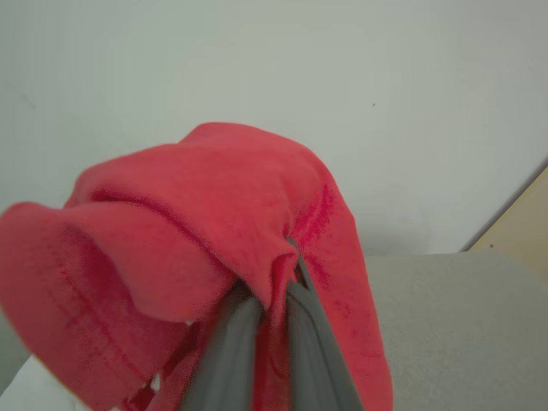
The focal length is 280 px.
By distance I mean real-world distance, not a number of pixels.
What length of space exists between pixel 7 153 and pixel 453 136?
29.03 inches

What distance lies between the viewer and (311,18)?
0.377m

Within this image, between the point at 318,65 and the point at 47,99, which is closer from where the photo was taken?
the point at 47,99

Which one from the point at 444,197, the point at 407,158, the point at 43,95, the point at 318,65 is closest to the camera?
the point at 43,95

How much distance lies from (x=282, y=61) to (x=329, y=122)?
122 millimetres

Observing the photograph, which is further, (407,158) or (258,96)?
(407,158)

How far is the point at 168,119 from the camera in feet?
1.306

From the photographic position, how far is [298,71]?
16.19 inches

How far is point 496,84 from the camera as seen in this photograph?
51.6 centimetres

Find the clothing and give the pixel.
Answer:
[185, 229]

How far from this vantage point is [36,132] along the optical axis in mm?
359

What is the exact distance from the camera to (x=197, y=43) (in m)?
0.358

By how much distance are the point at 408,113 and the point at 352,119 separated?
110 millimetres

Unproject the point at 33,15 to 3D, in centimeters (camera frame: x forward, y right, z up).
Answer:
(29.8, -25.6, 20.3)

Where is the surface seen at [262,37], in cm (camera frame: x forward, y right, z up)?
(37.6, -1.6, 21.6)

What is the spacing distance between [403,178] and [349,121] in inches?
7.89

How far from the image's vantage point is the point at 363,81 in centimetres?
44.7

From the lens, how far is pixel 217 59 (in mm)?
375

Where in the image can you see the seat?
[483,331]
